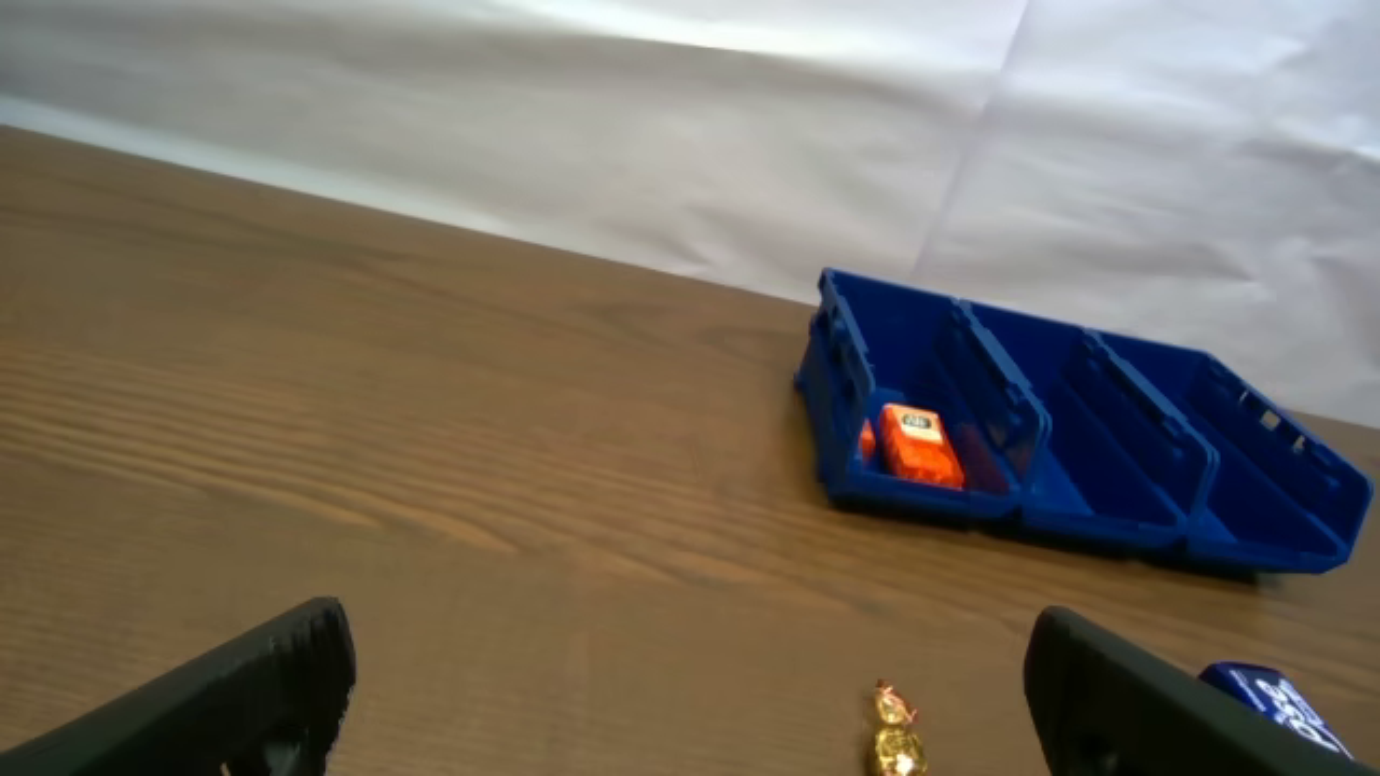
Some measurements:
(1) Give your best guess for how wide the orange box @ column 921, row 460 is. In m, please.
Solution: 0.042 meters
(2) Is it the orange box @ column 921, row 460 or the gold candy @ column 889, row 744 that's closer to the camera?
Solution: the gold candy
